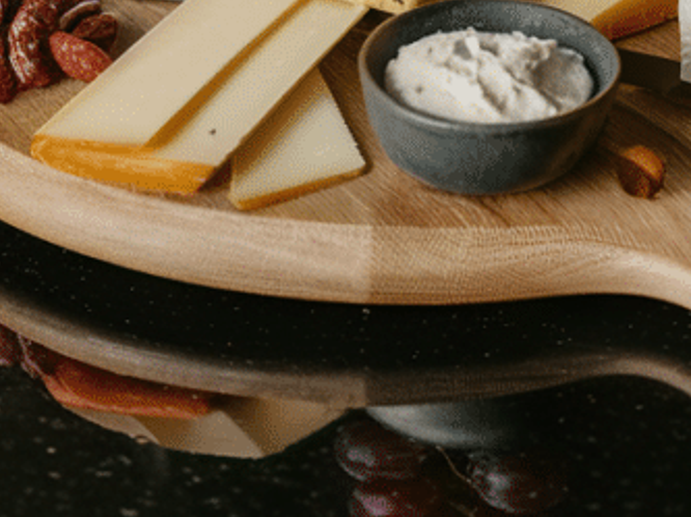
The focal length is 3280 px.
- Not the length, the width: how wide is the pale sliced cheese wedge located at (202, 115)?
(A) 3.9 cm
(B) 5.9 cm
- A
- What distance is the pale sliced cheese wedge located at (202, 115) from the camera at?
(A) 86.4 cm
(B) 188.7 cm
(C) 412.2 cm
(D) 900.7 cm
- A
